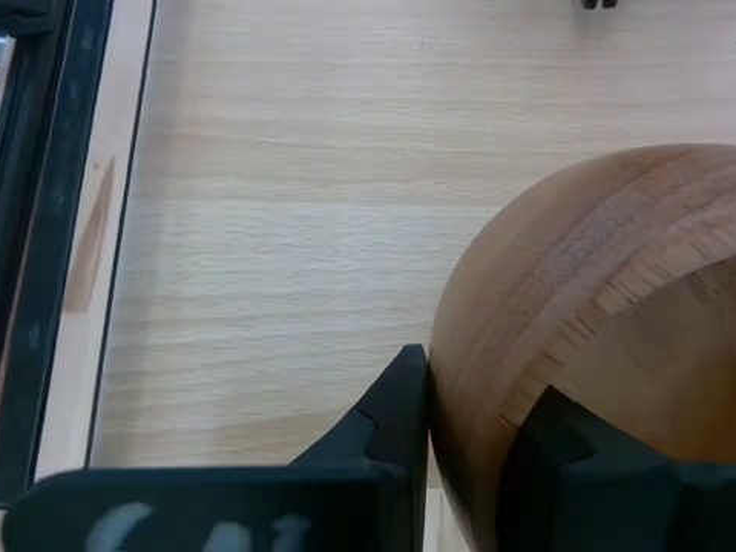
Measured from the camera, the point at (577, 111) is 17 centimetres away.
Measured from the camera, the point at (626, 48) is 17 centimetres away.
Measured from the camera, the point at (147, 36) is 18 centimetres away.
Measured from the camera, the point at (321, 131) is 17 centimetres away.
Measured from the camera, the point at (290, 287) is 16 centimetres away.
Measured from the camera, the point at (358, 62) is 18 centimetres away.
